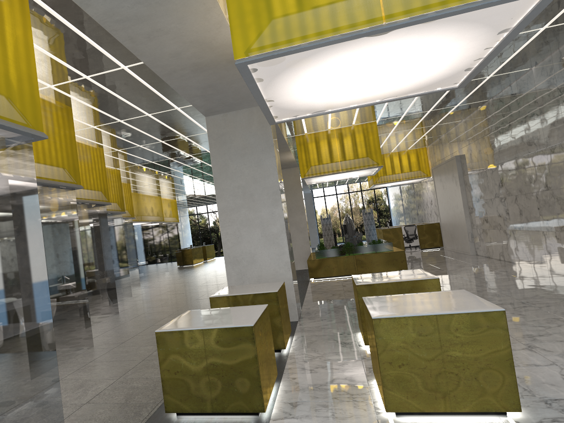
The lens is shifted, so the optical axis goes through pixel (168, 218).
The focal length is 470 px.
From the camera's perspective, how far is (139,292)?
23111 millimetres

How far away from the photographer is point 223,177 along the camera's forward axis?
472 inches

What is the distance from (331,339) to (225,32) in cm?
602

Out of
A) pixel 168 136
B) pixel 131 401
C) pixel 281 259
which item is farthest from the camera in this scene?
pixel 168 136

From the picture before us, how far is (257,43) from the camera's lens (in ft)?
16.8

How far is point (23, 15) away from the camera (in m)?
6.24

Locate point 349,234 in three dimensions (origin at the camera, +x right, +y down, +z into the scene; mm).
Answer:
(8493, 760, 21982)

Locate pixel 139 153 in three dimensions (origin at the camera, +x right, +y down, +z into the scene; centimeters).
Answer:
(-112, -257, 1854)

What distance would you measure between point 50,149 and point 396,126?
15.6 meters

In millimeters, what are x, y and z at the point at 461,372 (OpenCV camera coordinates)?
(3110, 1629, 4991)

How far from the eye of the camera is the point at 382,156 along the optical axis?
91.7ft

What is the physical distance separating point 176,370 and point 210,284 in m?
17.0

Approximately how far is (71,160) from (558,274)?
1385cm

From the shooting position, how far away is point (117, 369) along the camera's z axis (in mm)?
8900

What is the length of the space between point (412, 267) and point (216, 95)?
13459 mm

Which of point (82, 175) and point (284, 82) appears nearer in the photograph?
point (284, 82)

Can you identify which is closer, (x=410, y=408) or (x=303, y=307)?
(x=410, y=408)

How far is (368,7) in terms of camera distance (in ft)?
15.6

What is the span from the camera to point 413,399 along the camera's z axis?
16.8ft

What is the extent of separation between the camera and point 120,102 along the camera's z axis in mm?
11761

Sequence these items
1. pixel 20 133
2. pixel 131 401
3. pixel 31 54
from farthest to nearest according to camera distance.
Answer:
pixel 131 401 → pixel 31 54 → pixel 20 133

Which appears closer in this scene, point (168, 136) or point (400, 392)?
point (400, 392)

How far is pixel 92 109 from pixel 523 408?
10.3m
